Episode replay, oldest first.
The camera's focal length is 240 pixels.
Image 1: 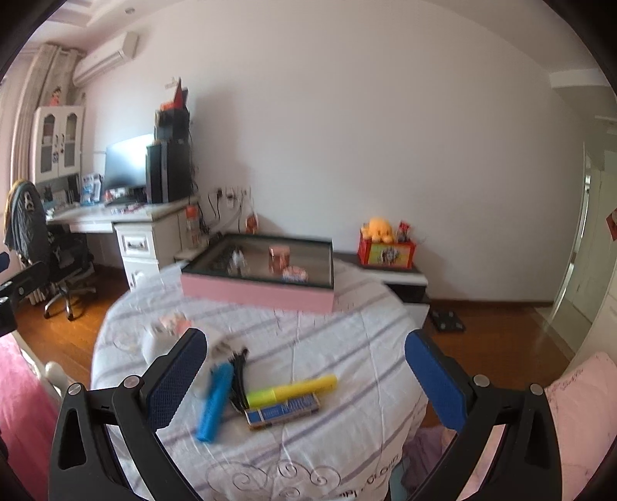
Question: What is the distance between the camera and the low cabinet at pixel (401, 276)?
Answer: 50.8 inches

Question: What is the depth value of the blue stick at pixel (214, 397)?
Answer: 8.3 inches

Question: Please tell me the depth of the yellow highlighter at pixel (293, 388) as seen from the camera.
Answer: 9.2 inches

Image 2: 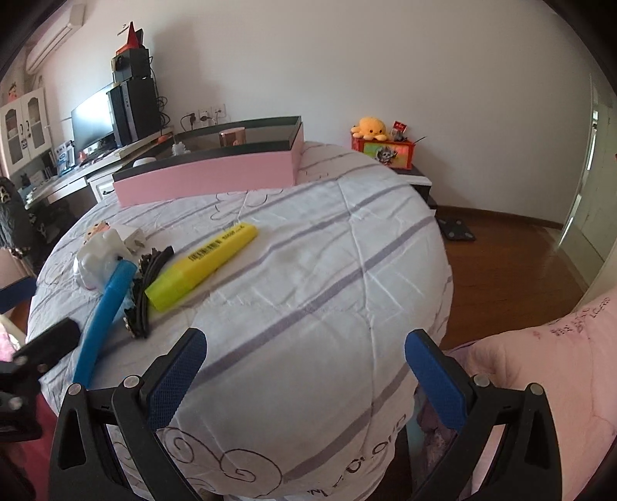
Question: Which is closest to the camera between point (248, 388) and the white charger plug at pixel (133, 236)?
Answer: point (248, 388)

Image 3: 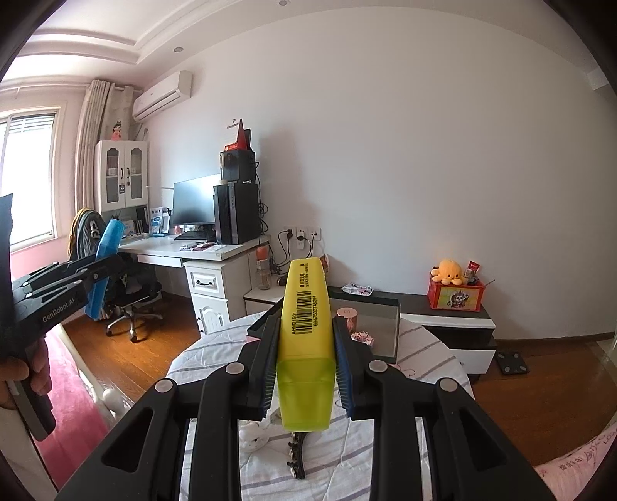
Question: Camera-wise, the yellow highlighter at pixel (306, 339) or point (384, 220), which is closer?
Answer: the yellow highlighter at pixel (306, 339)

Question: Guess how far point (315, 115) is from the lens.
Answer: 52.8 inches

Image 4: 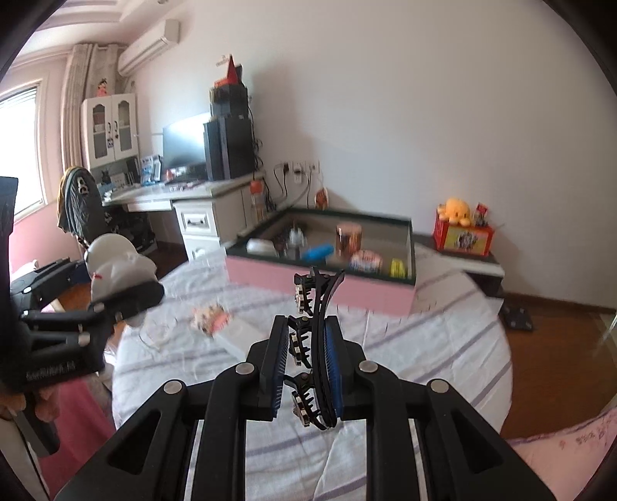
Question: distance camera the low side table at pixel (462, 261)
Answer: 40.1 inches

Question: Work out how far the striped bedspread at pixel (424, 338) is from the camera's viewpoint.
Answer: 9.8 inches

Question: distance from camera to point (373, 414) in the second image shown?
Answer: 3.9 inches

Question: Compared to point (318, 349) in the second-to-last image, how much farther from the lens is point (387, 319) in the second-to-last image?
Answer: 18.1 inches

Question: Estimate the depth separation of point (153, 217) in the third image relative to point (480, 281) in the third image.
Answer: 30.5 inches

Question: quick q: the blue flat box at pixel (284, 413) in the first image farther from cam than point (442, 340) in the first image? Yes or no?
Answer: no

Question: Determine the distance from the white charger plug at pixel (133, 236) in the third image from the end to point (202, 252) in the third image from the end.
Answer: 3.8 inches

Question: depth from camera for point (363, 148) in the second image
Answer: 43.4 inches

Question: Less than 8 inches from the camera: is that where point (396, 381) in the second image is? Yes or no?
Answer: yes

